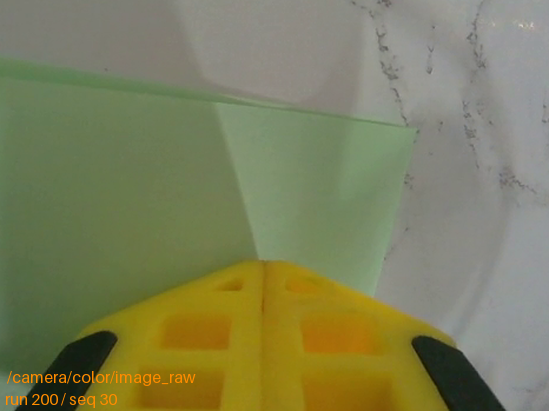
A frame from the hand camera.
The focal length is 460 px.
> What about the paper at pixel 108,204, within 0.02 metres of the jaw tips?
No
